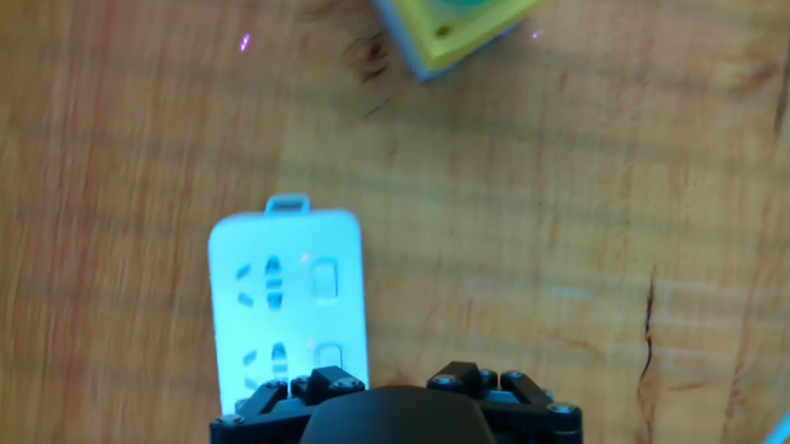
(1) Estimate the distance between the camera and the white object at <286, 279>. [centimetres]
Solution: 28
